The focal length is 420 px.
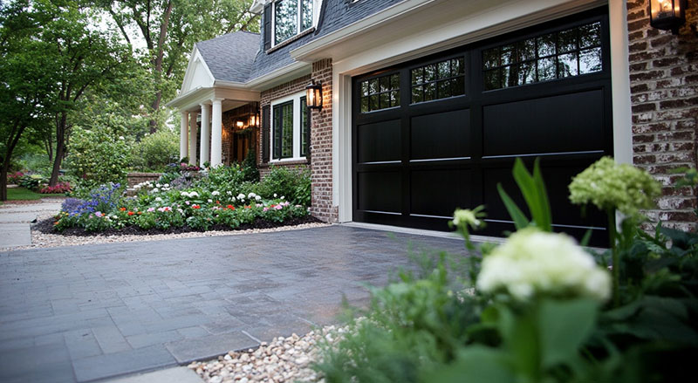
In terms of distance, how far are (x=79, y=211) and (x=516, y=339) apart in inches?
315

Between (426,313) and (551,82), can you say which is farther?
(551,82)

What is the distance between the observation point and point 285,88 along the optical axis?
33.7ft

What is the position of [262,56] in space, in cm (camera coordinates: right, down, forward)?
(-235, -366, 1143)

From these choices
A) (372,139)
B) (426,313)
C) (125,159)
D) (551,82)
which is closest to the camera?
(426,313)

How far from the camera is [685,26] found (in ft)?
12.3

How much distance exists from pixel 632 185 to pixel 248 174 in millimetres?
10338

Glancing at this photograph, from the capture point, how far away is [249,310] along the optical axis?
2.63m

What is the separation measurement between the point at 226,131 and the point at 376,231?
8.75 metres

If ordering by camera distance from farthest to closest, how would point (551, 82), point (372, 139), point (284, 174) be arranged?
point (284, 174) > point (372, 139) > point (551, 82)

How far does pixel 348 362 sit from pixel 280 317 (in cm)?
114

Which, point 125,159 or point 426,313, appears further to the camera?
point 125,159

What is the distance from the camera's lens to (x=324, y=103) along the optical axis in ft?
26.0

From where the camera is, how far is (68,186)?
64.8ft

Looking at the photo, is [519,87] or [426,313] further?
[519,87]

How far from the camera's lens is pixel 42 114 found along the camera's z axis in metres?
15.4

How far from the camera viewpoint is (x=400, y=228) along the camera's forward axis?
6.77 meters

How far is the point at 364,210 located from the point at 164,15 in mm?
20560

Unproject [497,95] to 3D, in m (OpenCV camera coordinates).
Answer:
(1.89, -1.22, 5.36)

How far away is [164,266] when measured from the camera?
4.04 meters

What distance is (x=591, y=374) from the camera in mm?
685

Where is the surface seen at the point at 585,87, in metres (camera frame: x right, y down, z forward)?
(2.54, -1.12, 4.55)

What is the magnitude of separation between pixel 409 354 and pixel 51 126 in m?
19.7
